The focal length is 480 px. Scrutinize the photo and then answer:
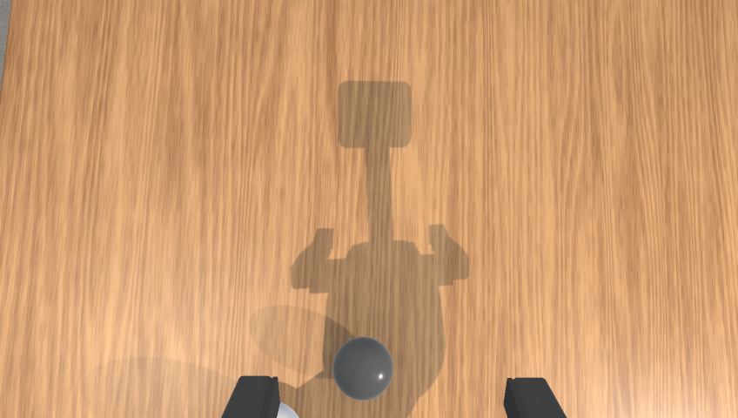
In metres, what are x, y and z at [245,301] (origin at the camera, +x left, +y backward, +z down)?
(0.089, -0.346, 0.067)

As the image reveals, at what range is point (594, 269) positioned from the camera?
16.36 inches

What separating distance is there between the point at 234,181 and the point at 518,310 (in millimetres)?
249

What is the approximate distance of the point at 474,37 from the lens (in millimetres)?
412

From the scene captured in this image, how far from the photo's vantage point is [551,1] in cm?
43.4

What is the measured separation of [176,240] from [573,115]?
1.138ft

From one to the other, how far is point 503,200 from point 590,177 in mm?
89

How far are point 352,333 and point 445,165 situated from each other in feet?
0.504

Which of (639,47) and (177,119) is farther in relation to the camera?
(639,47)

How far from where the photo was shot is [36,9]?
13.13 inches

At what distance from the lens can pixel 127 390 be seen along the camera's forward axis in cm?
32.2

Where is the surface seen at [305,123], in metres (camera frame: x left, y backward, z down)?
(0.049, -0.370, -0.066)

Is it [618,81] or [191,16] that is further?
[618,81]

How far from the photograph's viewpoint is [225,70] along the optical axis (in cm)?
36.0

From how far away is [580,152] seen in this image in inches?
16.72

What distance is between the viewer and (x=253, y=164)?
1.172 feet

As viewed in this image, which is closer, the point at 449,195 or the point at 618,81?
the point at 449,195
